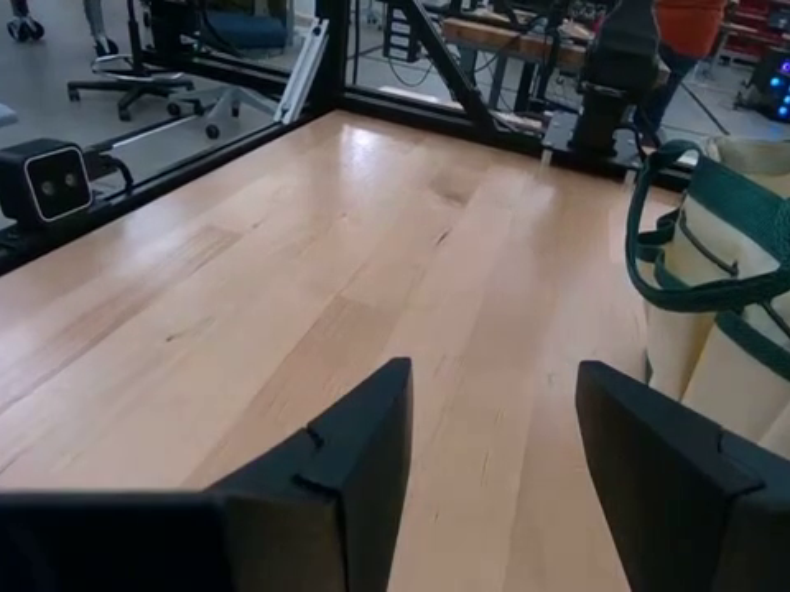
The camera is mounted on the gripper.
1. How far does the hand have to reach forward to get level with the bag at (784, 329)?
8.1 centimeters ahead.
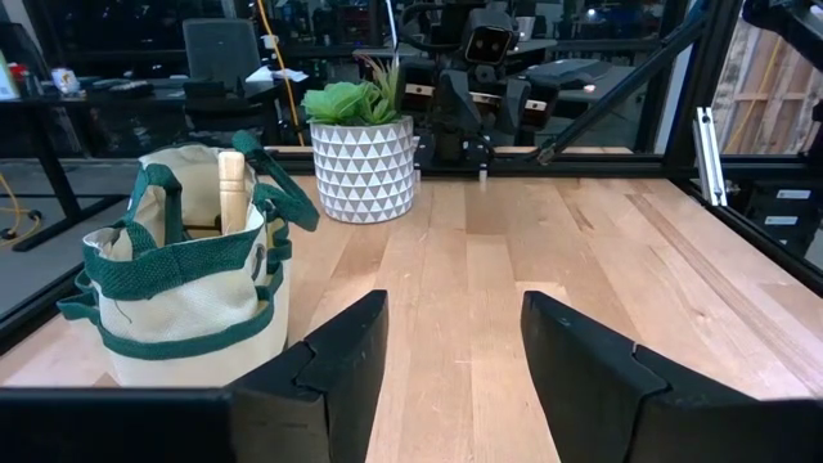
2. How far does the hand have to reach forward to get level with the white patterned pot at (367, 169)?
41.3 centimeters ahead.
